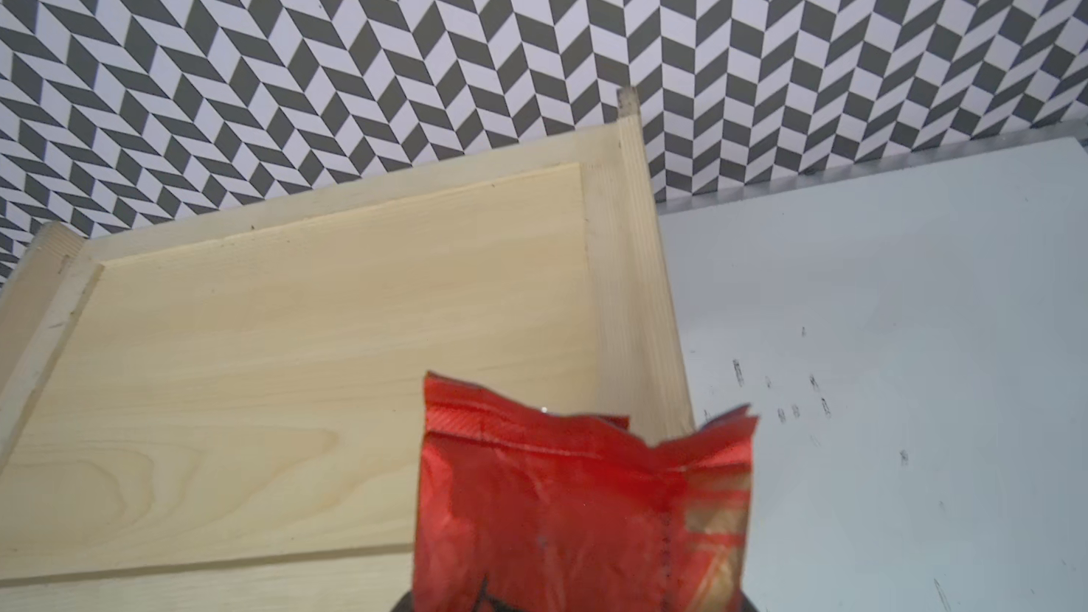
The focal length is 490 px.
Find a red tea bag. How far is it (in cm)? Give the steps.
Location: (583, 547)
Edge pixels: (414, 556), (741, 581)
Apparent size = √((741 - 414)² + (581 - 556)²) = 328 px
Actual size ≈ 4.5 cm
Distance from the camera = focal length · actual size / apparent size = 490 · 4.5 / 328 = 6.7 cm
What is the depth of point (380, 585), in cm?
14.6
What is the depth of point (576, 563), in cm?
6.8
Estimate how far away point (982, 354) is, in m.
0.350
